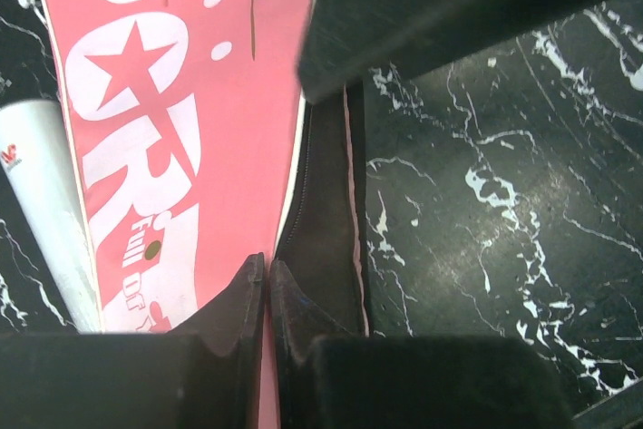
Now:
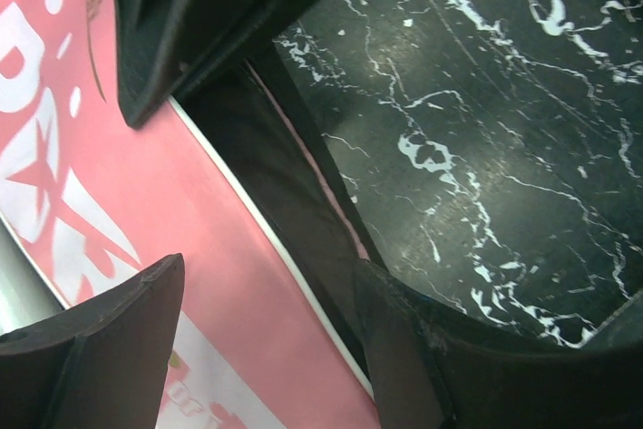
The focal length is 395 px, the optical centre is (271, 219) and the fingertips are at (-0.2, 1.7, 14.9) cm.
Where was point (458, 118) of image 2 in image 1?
[528, 159]
